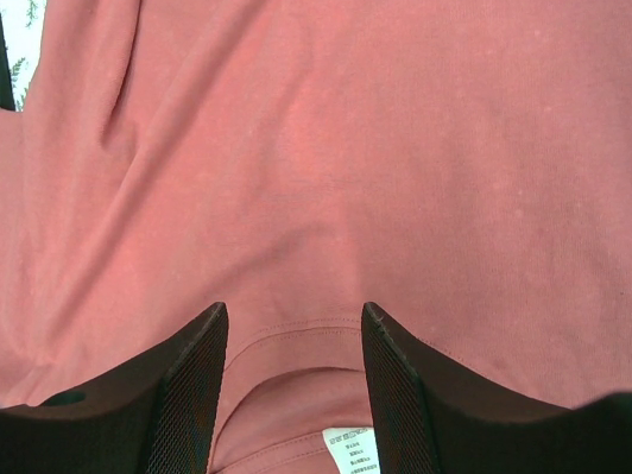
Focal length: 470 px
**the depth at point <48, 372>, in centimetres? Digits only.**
28.7

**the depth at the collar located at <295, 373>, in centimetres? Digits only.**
23.5

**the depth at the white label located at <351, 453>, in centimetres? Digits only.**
22.6

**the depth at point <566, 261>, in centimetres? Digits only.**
20.1

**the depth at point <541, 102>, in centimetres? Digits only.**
20.4

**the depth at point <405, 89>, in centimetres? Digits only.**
22.2

